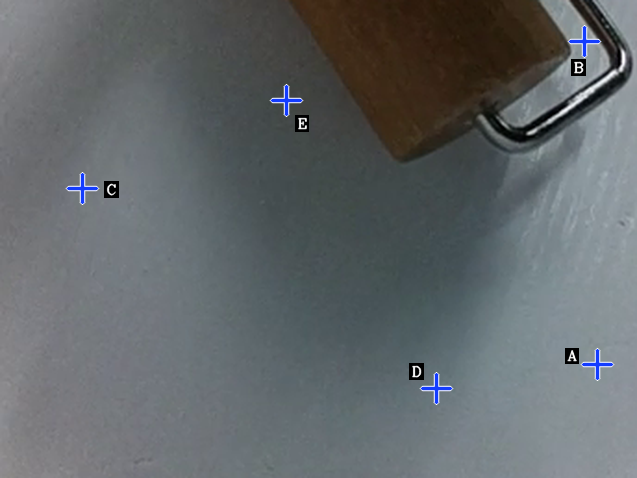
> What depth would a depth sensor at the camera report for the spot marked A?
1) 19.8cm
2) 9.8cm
2
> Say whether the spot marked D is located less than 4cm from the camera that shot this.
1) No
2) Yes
1
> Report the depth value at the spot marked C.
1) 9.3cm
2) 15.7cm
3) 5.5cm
1
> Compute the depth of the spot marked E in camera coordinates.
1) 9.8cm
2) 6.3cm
1
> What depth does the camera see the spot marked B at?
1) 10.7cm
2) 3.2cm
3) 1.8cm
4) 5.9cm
1
